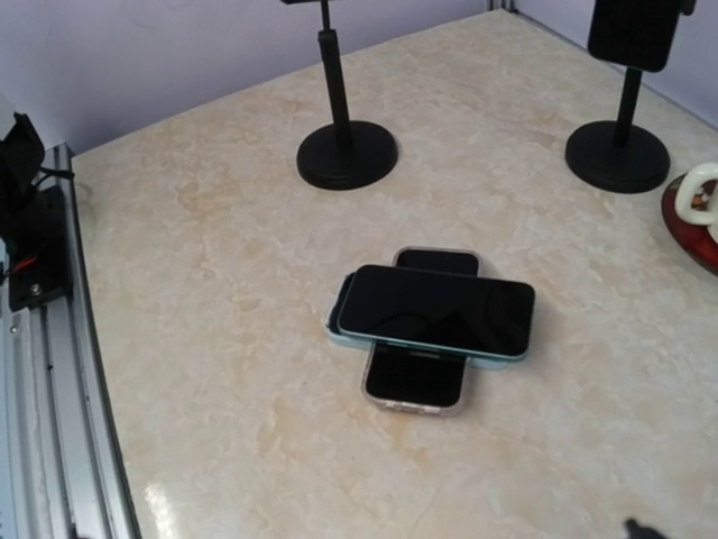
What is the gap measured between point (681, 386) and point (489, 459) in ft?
0.53

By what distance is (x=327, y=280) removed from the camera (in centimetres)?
51.3

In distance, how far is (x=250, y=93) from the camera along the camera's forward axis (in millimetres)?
769

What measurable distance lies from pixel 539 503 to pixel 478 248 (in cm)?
23.8

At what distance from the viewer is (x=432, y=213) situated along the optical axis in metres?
0.56

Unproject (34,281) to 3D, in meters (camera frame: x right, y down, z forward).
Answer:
(-0.332, 0.012, 0.549)

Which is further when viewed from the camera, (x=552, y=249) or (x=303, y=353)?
(x=552, y=249)

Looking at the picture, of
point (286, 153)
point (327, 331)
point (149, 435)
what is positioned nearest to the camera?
point (149, 435)

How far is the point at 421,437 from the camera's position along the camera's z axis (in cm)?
39.8

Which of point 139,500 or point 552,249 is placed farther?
point 552,249

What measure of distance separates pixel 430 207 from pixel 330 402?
0.23 metres

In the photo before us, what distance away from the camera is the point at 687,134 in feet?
1.96

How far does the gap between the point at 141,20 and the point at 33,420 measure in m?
0.53

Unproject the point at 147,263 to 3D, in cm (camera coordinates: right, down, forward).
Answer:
(-20.8, -0.7, 55.8)

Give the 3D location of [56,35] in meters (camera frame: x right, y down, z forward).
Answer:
(-0.384, -0.303, 0.660)

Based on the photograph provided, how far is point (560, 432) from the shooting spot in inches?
15.15

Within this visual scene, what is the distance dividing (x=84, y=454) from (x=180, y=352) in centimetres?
11.6

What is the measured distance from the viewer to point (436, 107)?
2.251 ft

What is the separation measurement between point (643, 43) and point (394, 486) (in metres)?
0.41

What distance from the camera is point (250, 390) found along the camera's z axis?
44.3 cm

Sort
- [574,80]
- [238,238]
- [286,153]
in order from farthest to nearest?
[574,80]
[286,153]
[238,238]

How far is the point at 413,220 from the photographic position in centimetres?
55.2

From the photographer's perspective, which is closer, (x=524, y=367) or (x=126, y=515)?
(x=126, y=515)
